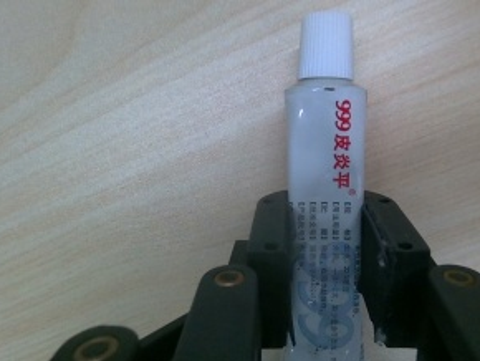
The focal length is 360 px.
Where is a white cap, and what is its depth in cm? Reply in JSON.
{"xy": [326, 47], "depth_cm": 8.0}
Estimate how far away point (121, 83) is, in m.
0.107
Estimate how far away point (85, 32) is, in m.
0.105
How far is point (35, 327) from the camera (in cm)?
11.7
